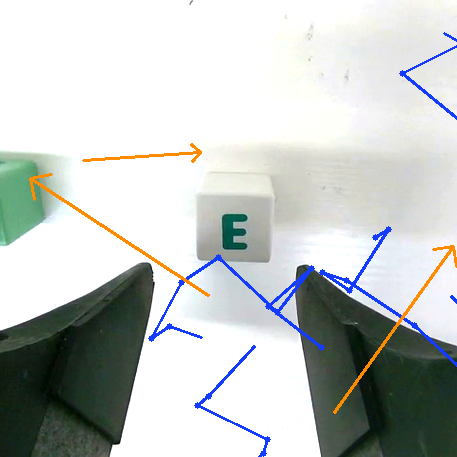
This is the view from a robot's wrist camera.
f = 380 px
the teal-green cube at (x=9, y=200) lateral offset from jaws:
8.7 centimetres left.
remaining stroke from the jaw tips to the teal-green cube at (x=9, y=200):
2.3 centimetres.
